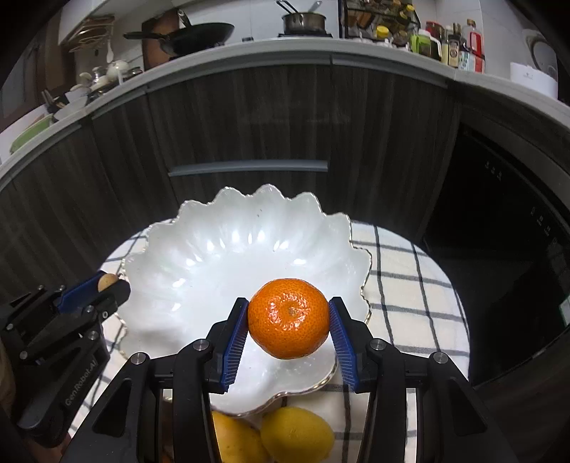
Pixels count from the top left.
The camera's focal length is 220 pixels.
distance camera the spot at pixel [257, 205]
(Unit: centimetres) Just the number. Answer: 31.8
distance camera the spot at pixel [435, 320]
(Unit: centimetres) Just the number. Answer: 21.9
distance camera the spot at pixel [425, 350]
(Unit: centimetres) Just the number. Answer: 19.4
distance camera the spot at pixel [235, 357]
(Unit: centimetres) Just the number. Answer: 7.9
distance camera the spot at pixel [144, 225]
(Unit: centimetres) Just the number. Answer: 93.3
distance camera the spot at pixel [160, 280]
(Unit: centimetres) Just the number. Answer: 25.4
